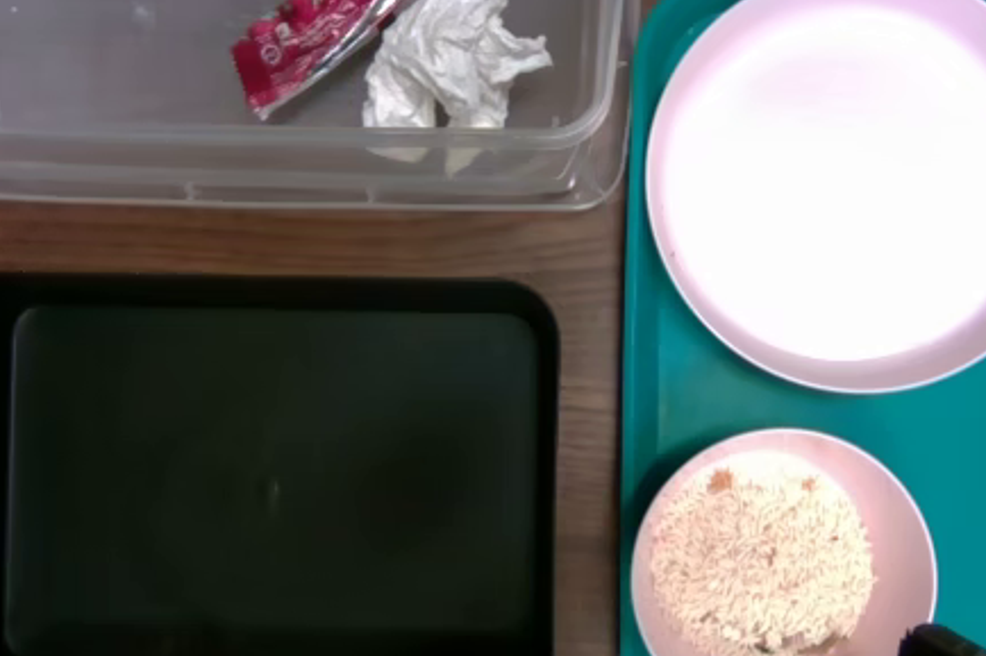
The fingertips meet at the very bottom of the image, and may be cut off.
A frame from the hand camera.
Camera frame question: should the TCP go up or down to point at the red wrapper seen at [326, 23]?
Up, in its own frame.

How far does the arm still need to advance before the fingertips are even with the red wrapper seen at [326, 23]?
I'd say 28 centimeters.

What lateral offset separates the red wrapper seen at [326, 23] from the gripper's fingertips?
Something like 10 centimeters left.

